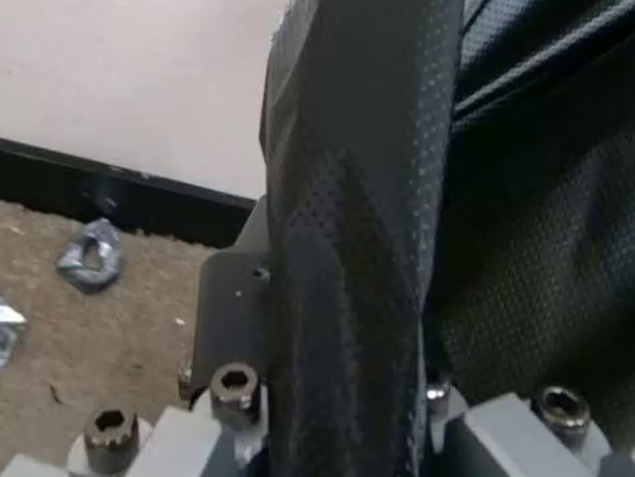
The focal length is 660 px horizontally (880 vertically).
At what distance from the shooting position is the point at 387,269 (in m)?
0.104

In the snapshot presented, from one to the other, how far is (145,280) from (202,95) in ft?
0.473

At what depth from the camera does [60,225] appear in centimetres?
58.3

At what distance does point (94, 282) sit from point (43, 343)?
65 mm

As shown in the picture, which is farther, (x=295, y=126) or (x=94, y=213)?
(x=94, y=213)

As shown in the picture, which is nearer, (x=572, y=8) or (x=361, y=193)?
(x=361, y=193)

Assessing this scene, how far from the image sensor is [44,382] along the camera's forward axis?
20.05 inches

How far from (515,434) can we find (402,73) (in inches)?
1.83

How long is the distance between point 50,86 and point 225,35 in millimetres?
148

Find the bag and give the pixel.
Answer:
(623, 98)

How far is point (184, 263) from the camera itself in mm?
625

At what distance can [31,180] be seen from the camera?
558 millimetres

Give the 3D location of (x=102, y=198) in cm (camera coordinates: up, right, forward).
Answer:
(2.6, -19.7, 58.6)

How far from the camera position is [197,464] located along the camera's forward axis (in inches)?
3.45

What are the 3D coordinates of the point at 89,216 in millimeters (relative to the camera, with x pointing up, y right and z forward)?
(15, -212, 595)

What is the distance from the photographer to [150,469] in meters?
0.086

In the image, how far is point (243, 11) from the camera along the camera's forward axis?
505mm

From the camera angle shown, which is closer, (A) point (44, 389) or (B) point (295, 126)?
(B) point (295, 126)
